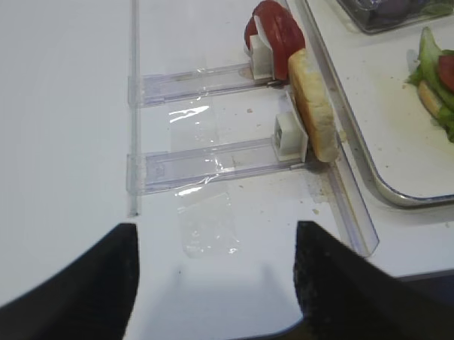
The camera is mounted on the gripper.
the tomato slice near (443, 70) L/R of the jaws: right
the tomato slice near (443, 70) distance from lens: 31.5 centimeters
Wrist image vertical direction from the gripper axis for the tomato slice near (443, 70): up
